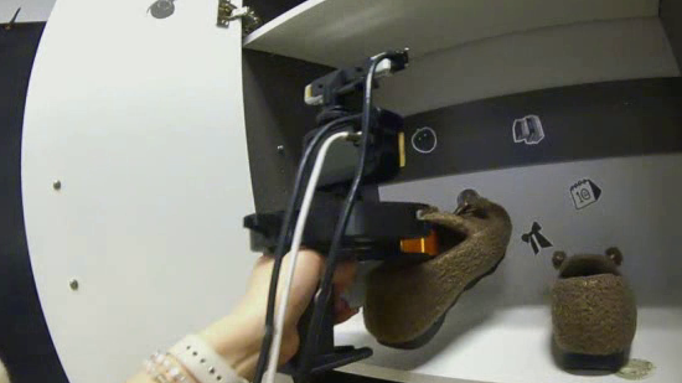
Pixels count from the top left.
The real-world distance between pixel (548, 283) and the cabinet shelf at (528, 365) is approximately two hundred forty-seven millimetres.
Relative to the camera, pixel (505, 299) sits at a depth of four hundred ninety-four millimetres.
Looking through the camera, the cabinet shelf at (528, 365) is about two hundred seventy-six millimetres away.
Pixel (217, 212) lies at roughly four hundred fourteen millimetres from the camera.
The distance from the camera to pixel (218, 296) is three hundred eighty-nine millimetres.
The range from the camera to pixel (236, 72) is four hundred seventy-four millimetres.
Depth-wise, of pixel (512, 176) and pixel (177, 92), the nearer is pixel (177, 92).
